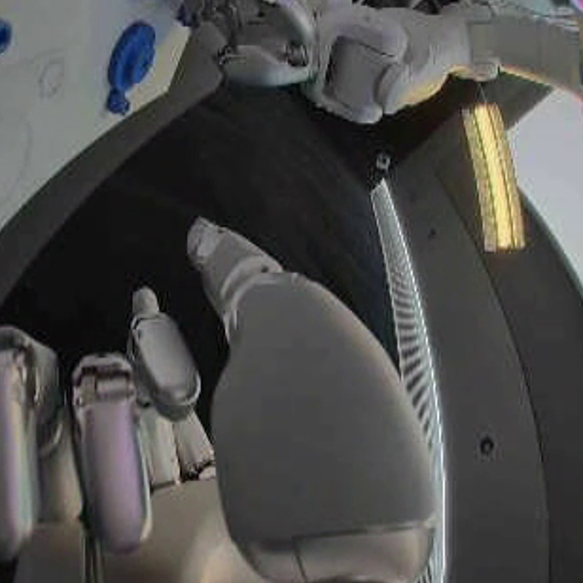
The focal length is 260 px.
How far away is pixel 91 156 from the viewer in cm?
23.2

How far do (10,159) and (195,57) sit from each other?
0.38 metres

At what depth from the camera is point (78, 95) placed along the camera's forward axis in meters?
0.14

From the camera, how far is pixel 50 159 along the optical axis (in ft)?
0.48

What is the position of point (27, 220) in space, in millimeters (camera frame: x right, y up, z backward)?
(-246, 66, -154)

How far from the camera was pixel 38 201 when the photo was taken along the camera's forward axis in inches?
6.39

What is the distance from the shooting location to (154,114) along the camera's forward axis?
14.03 inches

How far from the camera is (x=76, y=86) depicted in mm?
135

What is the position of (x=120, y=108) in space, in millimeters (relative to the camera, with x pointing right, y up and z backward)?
(-163, 159, -200)

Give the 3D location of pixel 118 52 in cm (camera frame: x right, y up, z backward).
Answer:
(-13.7, 17.9, -15.7)

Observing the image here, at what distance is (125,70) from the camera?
17.8 centimetres

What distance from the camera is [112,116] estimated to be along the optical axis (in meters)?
0.22

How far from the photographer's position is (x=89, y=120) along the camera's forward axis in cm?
18.0

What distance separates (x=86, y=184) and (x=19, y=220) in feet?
0.41

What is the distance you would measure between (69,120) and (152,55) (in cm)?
10.2
